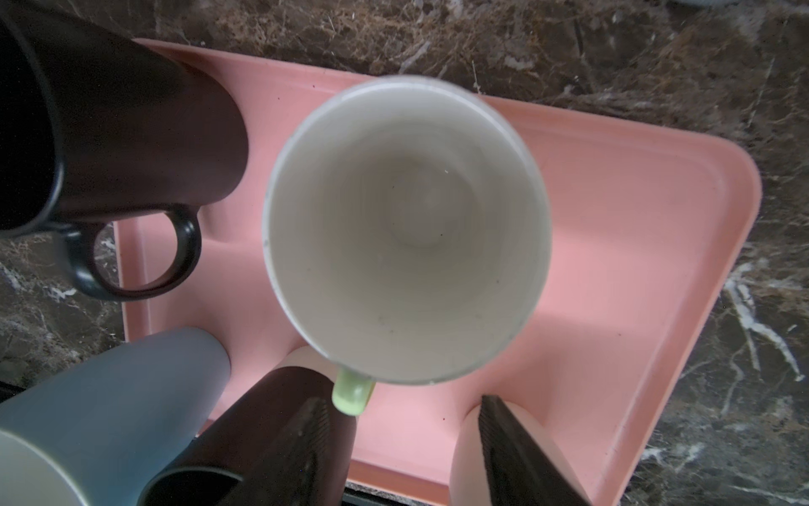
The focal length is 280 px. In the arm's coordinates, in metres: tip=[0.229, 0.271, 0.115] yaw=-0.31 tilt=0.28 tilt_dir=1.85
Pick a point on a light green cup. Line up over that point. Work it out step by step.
Light green cup: at (408, 218)
Going straight down, the gripper lands at: (424, 294)
Gap right in the picture ~ -0.010 m
Gap up in the picture ~ 0.049 m
Picture right, in the arm's axes = (cos(yaw), sin(yaw)) = (cos(-0.31), sin(-0.31)) = (0.952, -0.305)
Picture up, in the arm's axes = (-sin(yaw), cos(yaw)) = (0.305, 0.952)
Move = gap right * picture right + gap up * picture up = -0.010 * (0.952, -0.305) + 0.049 * (0.305, 0.952) = (0.005, 0.050) m
New position = tip + move = (0.229, 0.271) + (0.005, 0.050) = (0.234, 0.321) m
Distance to move = sqrt(0.005**2 + 0.050**2) = 0.050 m
Lined up to begin with (within 0.02 m)? 0.050 >= 0.02, so no
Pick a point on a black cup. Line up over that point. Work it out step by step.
Black cup: at (124, 134)
Going straight down, the gripper lands at: (424, 294)
Gap right in the picture ~ -0.112 m
Gap up in the picture ~ 0.087 m
Picture right, in the arm's axes = (cos(yaw), sin(yaw)) = (cos(-0.31), sin(-0.31)) = (0.952, -0.305)
Picture up, in the arm's axes = (-sin(yaw), cos(yaw)) = (0.305, 0.952)
Move = gap right * picture right + gap up * picture up = -0.112 * (0.952, -0.305) + 0.087 * (0.305, 0.952) = (-0.080, 0.117) m
New position = tip + move = (0.229, 0.271) + (-0.080, 0.117) = (0.149, 0.388) m
Distance to move = sqrt((-0.080)**2 + 0.117**2) = 0.142 m
Lined up to begin with (within 0.02 m)? 0.142 >= 0.02, so no
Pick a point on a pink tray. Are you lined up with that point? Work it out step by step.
Pink tray: at (655, 194)
Going straight down, the gripper lands at: (424, 294)
Gap right in the picture ~ 0.129 m
Gap up in the picture ~ 0.064 m
Picture right, in the arm's axes = (cos(yaw), sin(yaw)) = (cos(-0.31), sin(-0.31)) = (0.952, -0.305)
Picture up, in the arm's axes = (-sin(yaw), cos(yaw)) = (0.305, 0.952)
Move = gap right * picture right + gap up * picture up = 0.129 * (0.952, -0.305) + 0.064 * (0.305, 0.952) = (0.142, 0.022) m
New position = tip + move = (0.229, 0.271) + (0.142, 0.022) = (0.371, 0.293) m
Distance to move = sqrt(0.142**2 + 0.022**2) = 0.144 m
Lined up (within 0.02 m)? 0.144 >= 0.02, so no
